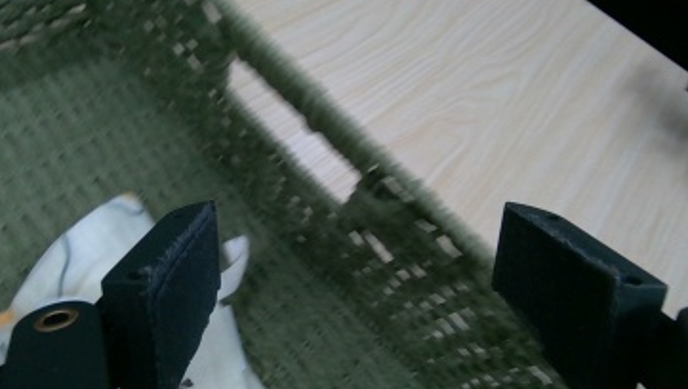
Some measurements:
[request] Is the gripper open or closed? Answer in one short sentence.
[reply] The gripper is open.
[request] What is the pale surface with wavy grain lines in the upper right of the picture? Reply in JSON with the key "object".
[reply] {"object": "wood-grain tabletop"}
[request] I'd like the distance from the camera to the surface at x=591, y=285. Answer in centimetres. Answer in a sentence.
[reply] The camera sees the surface at x=591, y=285 at a depth of 7.3 cm.
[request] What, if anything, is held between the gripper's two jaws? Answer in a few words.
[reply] Nothing
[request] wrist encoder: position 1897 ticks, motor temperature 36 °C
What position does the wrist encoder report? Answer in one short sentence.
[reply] The wrist encoder reports a position of 1897 ticks.
